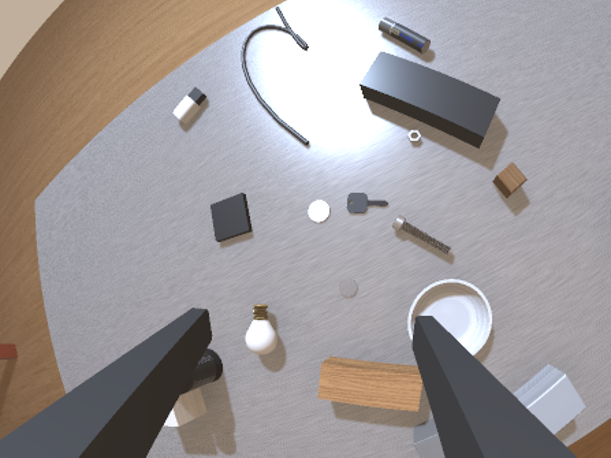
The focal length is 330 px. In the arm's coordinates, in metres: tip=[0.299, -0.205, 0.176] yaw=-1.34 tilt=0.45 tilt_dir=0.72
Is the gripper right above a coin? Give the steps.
Coin: pixel (347, 287)
Where the gripper would land: (376, 300)
Error right in the image ~ -0.031 m
Error up in the image ~ 0.013 m
Image right, in the arm's axes = (cos(yaw), sin(yaw)) = (cos(-1.34), sin(-1.34)) = (0.229, -0.973)
Image up, in the arm's axes = (-sin(yaw), cos(yaw)) = (0.973, 0.229)
Move = error right * image right + error up * image up = -0.031 * (0.229, -0.973) + 0.013 * (0.973, 0.229) = (0.006, 0.033) m
Target = tip + move = (0.299, -0.205) + (0.006, 0.033) = (0.305, -0.172) m
Length of the move = sqrt(0.006**2 + 0.033**2) = 0.034 m
Lined up (within 0.02 m)? 0.034 >= 0.02, so no
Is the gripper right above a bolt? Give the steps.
Bolt: pixel (416, 233)
Where the gripper would land: (376, 300)
Error right in the image ~ 0.041 m
Error up in the image ~ 0.068 m
Image right, in the arm's axes = (cos(yaw), sin(yaw)) = (cos(-1.34), sin(-1.34)) = (0.229, -0.973)
Image up, in the arm's axes = (-sin(yaw), cos(yaw)) = (0.973, 0.229)
Move = error right * image right + error up * image up = 0.041 * (0.229, -0.973) + 0.068 * (0.973, 0.229) = (0.076, -0.024) m
Target = tip + move = (0.299, -0.205) + (0.076, -0.024) = (0.375, -0.229) m
Length of the move = sqrt(0.076**2 + (-0.024)**2) = 0.080 m
Lined up (within 0.02 m)? 0.080 >= 0.02, so no
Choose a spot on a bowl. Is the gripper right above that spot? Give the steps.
Bowl: pixel (455, 312)
Where the gripper would land: (376, 300)
Error right in the image ~ 0.081 m
Error up in the image ~ -0.012 m
Image right, in the arm's axes = (cos(yaw), sin(yaw)) = (cos(-1.34), sin(-1.34)) = (0.229, -0.973)
Image up, in the arm's axes = (-sin(yaw), cos(yaw)) = (0.973, 0.229)
Move = error right * image right + error up * image up = 0.081 * (0.229, -0.973) + (-0.012) * (0.973, 0.229) = (0.007, -0.082) m
Target = tip + move = (0.299, -0.205) + (0.007, -0.082) = (0.306, -0.287) m
Length of the move = sqrt(0.007**2 + (-0.082)**2) = 0.082 m
Lined up (within 0.02 m)? 0.082 >= 0.02, so no
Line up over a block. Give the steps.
Block: pixel (371, 383)
Where the gripper would land: (376, 300)
Error right in the image ~ 0.000 m
Error up in the image ~ -0.078 m
Image right, in the arm's axes = (cos(yaw), sin(yaw)) = (cos(-1.34), sin(-1.34)) = (0.229, -0.973)
Image up, in the arm's axes = (-sin(yaw), cos(yaw)) = (0.973, 0.229)
Move = error right * image right + error up * image up = 0.000 * (0.229, -0.973) + (-0.078) * (0.973, 0.229) = (-0.076, -0.018) m
Target = tip + move = (0.299, -0.205) + (-0.076, -0.018) = (0.223, -0.223) m
Length of the move = sqrt((-0.076)**2 + (-0.018)**2) = 0.078 m
Already lined up (within 0.02 m)? 0.078 >= 0.02, so no
